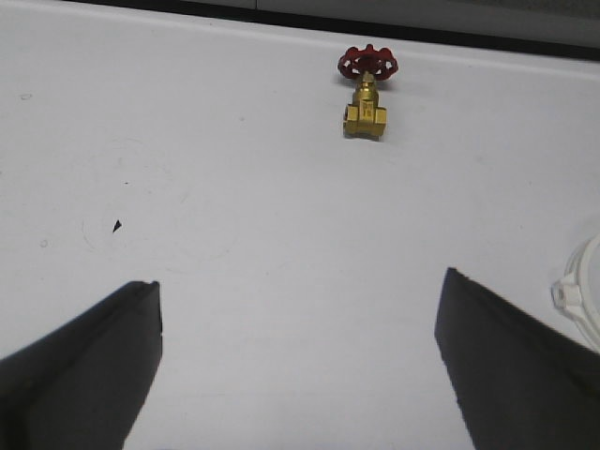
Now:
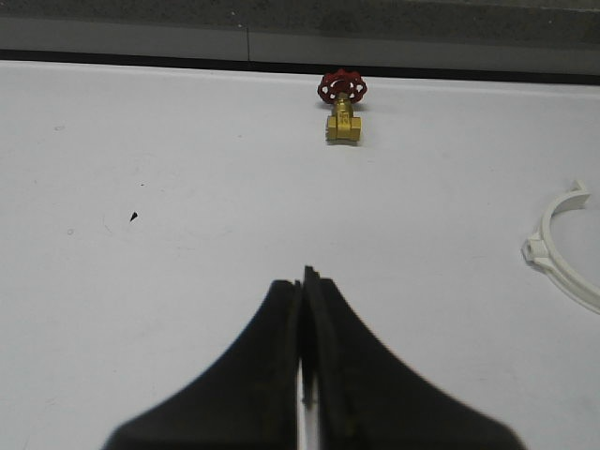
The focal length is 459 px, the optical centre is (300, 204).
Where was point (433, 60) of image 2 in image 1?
[479, 26]
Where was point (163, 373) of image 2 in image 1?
[151, 430]
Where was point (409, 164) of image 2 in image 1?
[437, 169]
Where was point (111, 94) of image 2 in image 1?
[87, 48]
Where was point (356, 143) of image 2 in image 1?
[379, 139]
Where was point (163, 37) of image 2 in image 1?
out of view
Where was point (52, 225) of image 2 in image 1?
[23, 233]
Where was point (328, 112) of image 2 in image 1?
[348, 94]
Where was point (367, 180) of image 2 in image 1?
[387, 189]
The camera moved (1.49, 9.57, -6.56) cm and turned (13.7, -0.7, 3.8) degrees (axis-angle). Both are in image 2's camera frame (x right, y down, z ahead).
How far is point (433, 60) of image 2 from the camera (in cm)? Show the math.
Same point in image 1: (479, 26)
Lens distortion: small
Without the rotation = (479, 26) rotated by (-13.7, 0.7, -3.8) degrees = (466, 132)
Disparity in y = 132 - 60 = 72 px
Pixels from centre = 132 - 204 = -72 px
Depth = (focal length * move down - pixels from centre * move ahead) / disparity = (459 * 9.57 - (-72) * (-6.56)) / 72 = (4392.63 - 472.32) / 72 = 3920.31 / 72 = 54.4 cm
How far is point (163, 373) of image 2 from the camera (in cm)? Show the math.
Same point in image 1: (151, 430)
Lens distortion: small
Without the rotation = (151, 430) rotated by (-13.7, 0.7, -3.8) degrees = (154, 598)
Disparity in y = 598 - 373 = 225 px
Pixels from centre = 598 - 204 = 394 px
Depth = (focal length * move down - pixels from centre * move ahead) / disparity = (459 * 9.57 - 394 * (-6.56)) / 225 = (4392.63 - (-2584.64)) / 225 = 6977.27 / 225 = 31.0 cm
